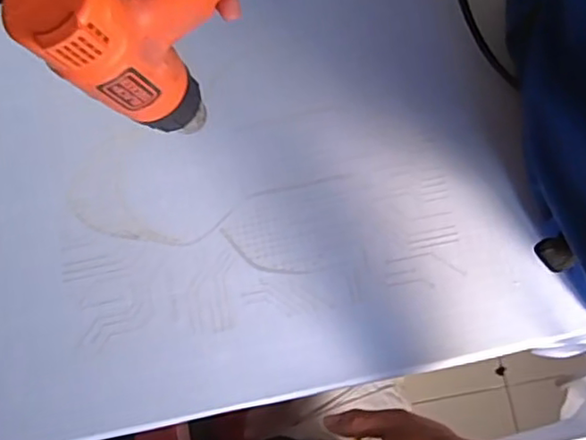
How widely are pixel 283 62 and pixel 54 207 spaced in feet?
0.80

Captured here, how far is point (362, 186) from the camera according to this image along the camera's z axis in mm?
539

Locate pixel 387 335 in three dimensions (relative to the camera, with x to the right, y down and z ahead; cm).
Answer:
(7.9, 9.5, 52.4)

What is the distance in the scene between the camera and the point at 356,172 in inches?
21.28

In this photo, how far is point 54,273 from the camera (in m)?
0.54

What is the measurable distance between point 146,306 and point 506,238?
0.32m

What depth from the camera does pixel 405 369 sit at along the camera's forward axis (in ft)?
1.72

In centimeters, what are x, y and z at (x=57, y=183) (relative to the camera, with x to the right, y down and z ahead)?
(-21.2, -3.3, 54.3)

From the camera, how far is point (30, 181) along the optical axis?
0.54 m

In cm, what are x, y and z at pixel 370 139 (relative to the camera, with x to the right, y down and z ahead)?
(7.0, -7.3, 54.4)

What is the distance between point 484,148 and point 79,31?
358 millimetres

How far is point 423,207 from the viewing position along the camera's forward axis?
53.4 centimetres

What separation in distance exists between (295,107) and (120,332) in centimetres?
24.8

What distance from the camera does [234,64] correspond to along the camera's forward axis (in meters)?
0.54

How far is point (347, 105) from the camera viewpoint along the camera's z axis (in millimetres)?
549

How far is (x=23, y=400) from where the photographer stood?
52.2 centimetres

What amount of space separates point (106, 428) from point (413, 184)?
0.33 m

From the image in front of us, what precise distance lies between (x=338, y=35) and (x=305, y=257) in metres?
0.21
